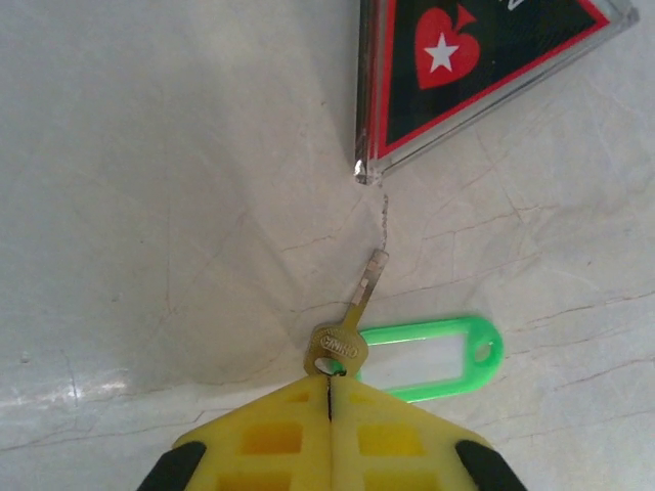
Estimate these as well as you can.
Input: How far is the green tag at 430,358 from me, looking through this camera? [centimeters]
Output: Roughly 11.0 cm from the viewpoint.
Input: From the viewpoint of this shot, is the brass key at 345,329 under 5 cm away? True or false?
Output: false
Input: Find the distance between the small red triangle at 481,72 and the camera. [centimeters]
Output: About 8.3 cm from the camera.
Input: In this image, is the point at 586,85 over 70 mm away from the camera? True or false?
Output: true
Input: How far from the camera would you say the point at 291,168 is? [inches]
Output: Roughly 3.4 in from the viewpoint.
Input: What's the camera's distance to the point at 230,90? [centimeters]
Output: The point at 230,90 sits about 8.0 cm away.
